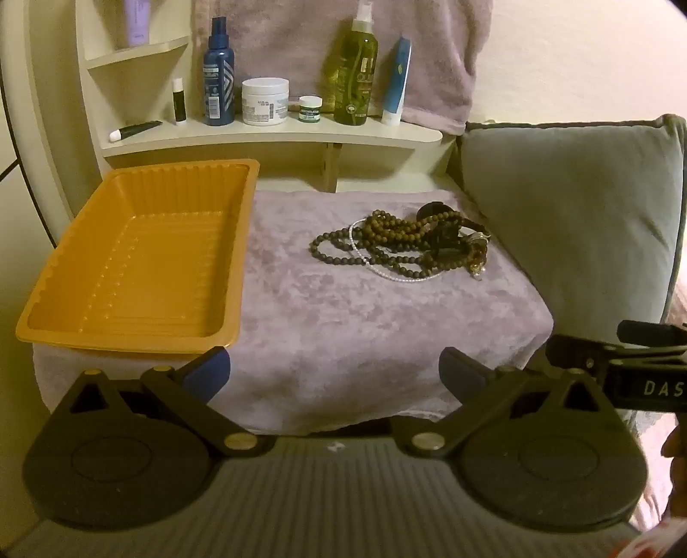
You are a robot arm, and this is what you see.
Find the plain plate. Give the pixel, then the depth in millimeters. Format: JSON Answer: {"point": null, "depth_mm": null}
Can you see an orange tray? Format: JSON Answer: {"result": true}
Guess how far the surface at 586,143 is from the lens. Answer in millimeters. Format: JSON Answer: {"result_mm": 275}
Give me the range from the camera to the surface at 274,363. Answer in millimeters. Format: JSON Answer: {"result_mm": 257}
